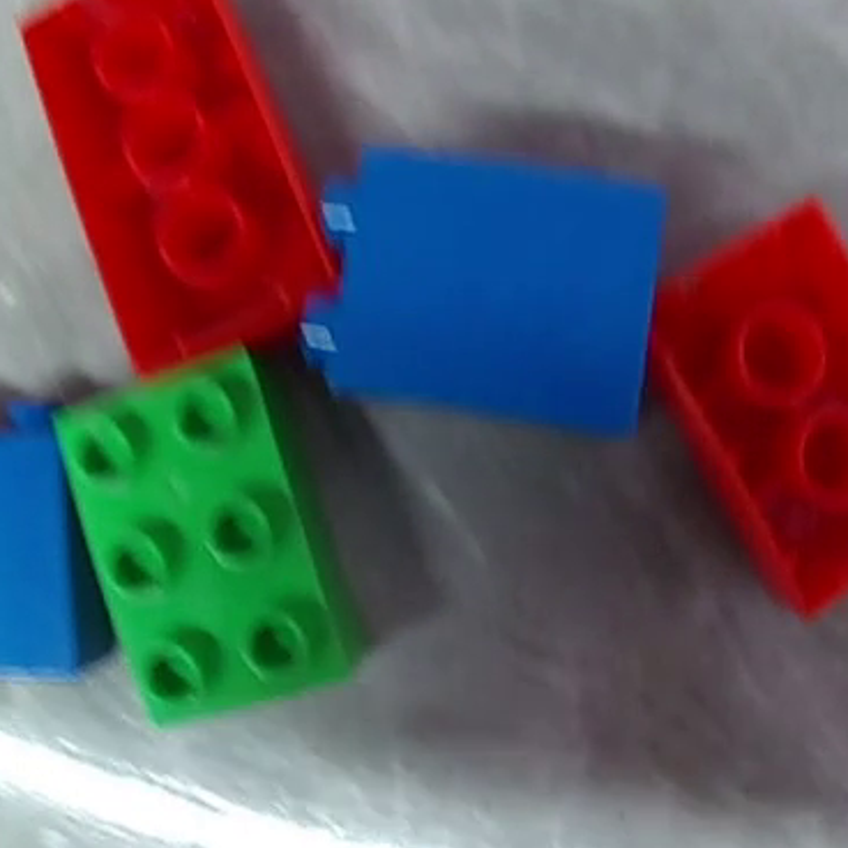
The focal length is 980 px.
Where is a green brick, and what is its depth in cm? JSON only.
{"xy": [208, 535], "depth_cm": 13.1}
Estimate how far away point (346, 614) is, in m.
0.144
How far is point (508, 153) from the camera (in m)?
0.146
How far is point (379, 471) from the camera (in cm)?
15.1
